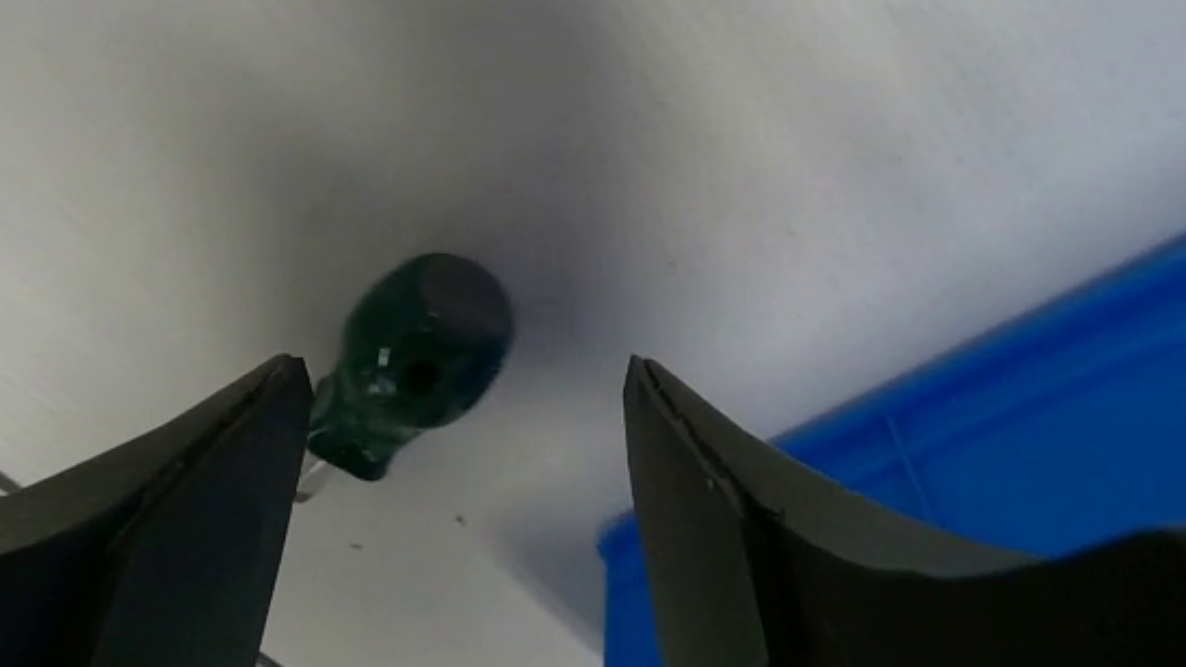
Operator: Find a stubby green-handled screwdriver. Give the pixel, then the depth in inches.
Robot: (420, 358), 6.8 inches
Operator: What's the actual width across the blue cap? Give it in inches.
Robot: not in view
